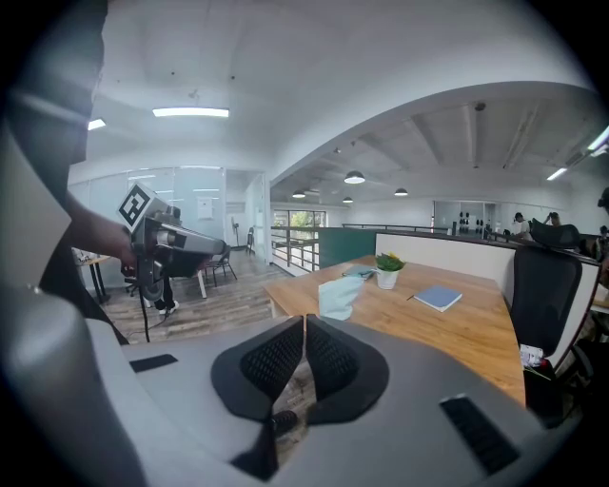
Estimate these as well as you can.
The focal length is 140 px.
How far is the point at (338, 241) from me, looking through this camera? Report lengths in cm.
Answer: 153.3 centimetres
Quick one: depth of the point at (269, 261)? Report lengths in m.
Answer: 3.544 metres
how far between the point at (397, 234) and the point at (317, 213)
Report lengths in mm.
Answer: 4847 millimetres
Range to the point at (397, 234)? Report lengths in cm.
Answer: 103.9 centimetres
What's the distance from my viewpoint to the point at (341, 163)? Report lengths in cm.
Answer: 443.1 centimetres
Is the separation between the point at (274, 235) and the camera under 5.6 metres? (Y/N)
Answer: Y
